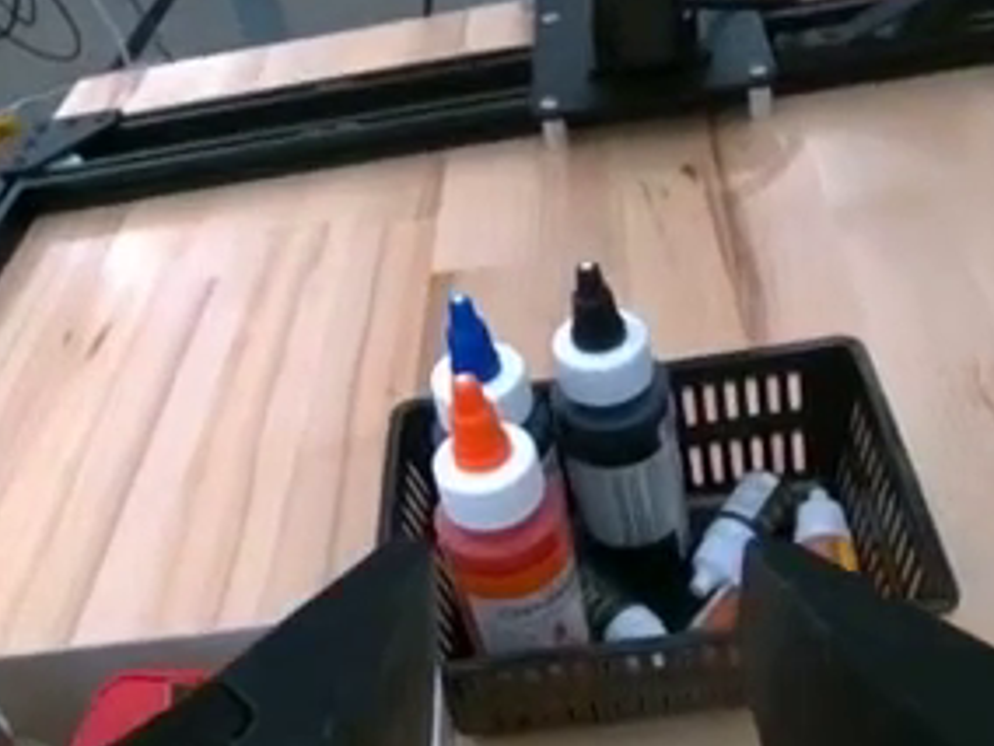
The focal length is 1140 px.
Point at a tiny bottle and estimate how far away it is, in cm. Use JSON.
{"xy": [502, 513], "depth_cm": 28.6}
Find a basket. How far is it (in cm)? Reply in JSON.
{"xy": [782, 408], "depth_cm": 36.6}
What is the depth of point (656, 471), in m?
0.326
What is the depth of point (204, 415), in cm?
48.8
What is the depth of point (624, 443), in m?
0.318
